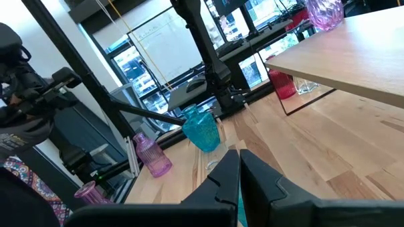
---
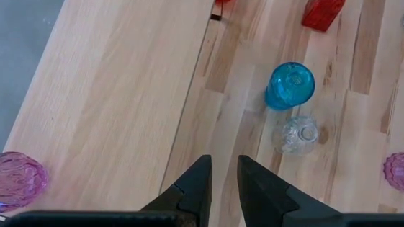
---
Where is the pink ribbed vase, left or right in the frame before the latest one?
right
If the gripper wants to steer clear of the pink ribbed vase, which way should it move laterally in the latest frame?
right
